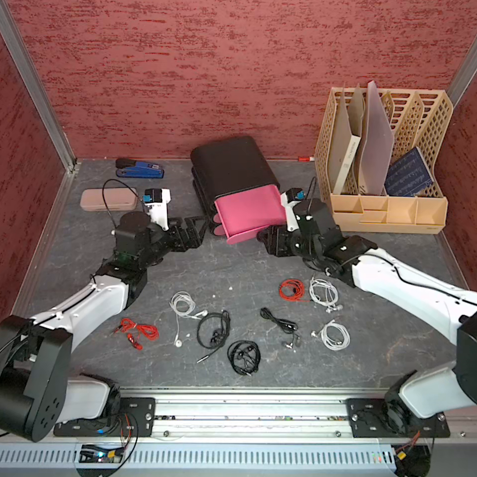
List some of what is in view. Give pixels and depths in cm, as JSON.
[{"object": "translucent grey folder", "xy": [375, 154], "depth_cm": 104.5}, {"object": "dark blue notebook", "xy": [408, 174], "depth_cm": 103.9}, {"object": "blue black stapler", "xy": [132, 168], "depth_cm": 117.5}, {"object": "beige paper folder", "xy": [349, 129], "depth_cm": 88.0}]
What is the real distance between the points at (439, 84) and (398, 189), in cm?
32.4
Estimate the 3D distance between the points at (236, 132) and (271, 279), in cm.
48.6
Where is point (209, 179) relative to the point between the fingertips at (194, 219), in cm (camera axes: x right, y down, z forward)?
3.1, -9.9, 10.7
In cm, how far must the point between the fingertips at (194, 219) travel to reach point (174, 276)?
20.1
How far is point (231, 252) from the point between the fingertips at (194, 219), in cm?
20.2
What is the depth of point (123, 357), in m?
0.835
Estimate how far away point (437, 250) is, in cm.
102.9
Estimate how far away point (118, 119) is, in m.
1.138
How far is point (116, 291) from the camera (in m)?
0.604
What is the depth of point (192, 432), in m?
0.744
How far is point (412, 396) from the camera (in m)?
0.625
